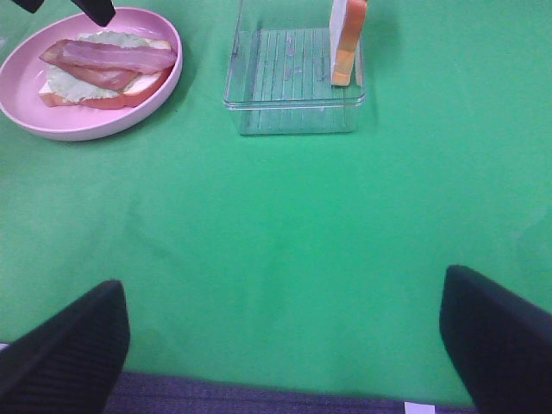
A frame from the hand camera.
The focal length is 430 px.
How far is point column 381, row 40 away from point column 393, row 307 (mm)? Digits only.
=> 313
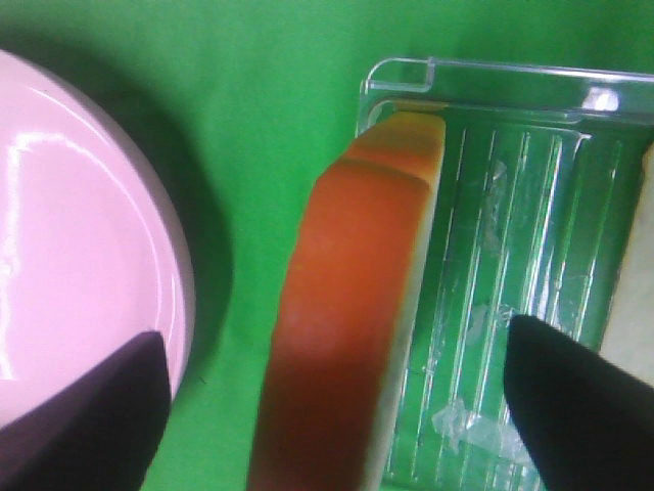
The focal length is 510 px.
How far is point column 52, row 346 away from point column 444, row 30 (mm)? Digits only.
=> 227
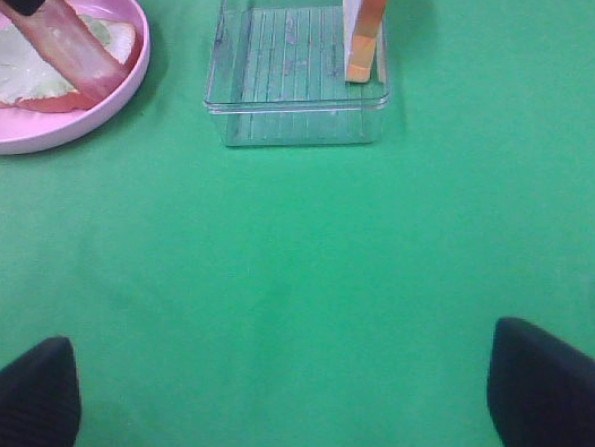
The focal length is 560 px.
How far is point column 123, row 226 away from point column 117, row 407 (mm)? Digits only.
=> 127
